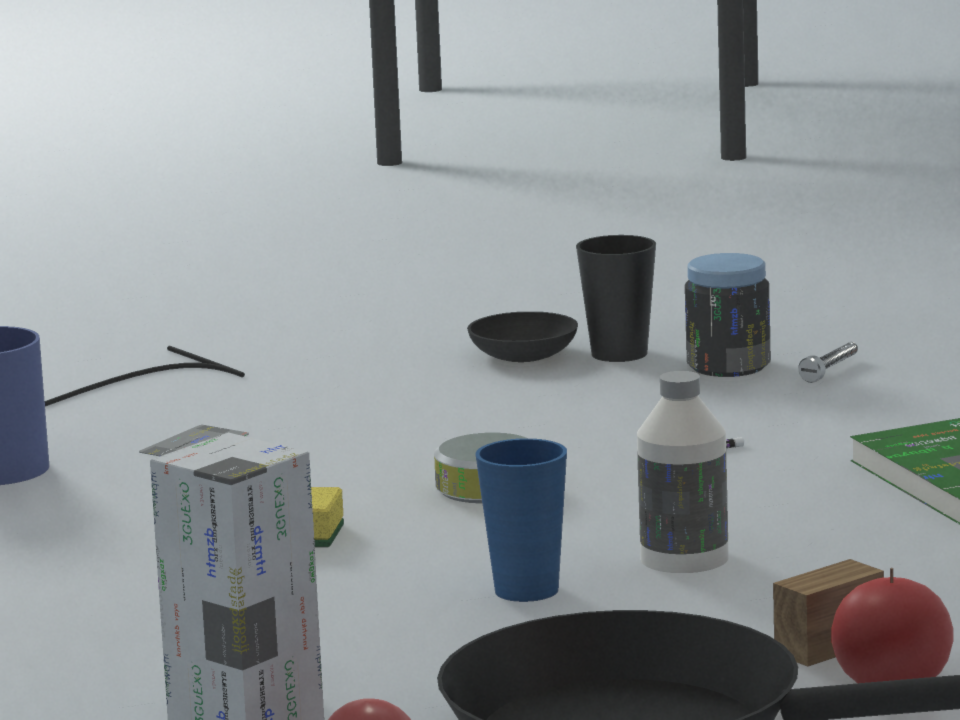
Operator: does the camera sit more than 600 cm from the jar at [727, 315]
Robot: nope
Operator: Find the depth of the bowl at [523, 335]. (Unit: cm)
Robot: 341 cm
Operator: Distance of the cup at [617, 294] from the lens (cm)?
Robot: 332 cm
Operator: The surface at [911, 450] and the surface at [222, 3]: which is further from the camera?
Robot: the surface at [222, 3]
